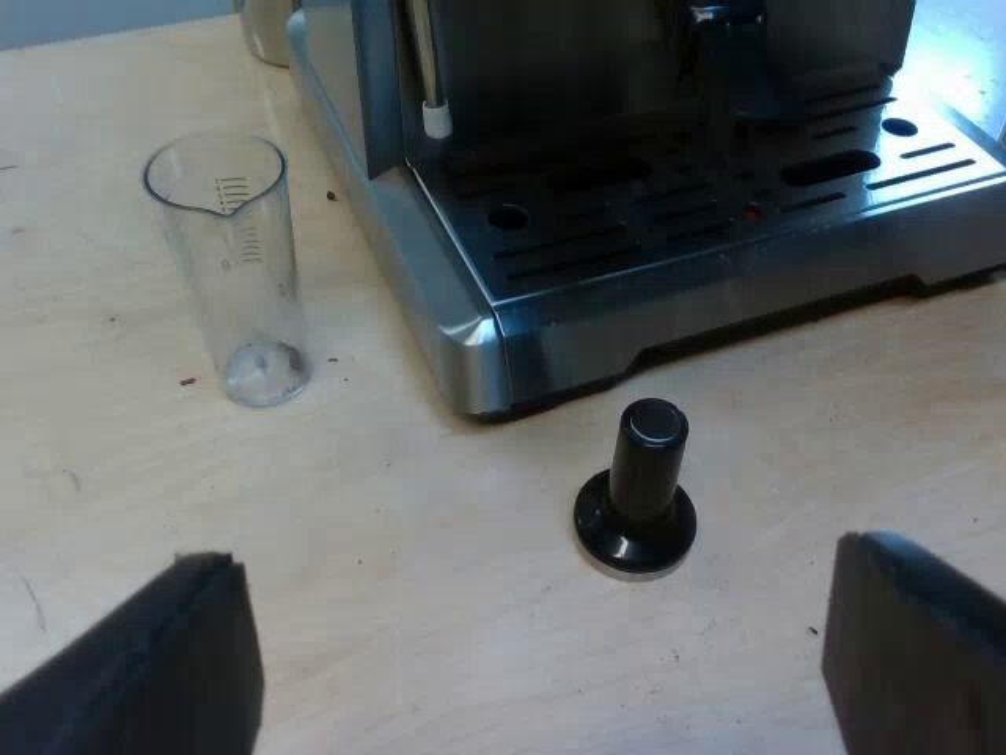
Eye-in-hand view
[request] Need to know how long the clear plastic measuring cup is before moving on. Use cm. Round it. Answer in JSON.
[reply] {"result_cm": 12}
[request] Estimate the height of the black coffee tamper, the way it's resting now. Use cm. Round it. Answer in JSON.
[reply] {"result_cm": 7}
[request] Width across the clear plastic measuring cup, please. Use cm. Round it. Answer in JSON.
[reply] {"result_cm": 4}
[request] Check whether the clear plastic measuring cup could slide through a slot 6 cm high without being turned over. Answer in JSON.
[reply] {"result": false}
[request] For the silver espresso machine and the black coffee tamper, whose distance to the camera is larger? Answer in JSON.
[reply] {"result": "silver espresso machine"}
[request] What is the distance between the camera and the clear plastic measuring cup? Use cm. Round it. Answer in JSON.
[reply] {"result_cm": 39}
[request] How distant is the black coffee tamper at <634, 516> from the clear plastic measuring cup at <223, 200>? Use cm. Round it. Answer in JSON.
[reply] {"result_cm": 21}
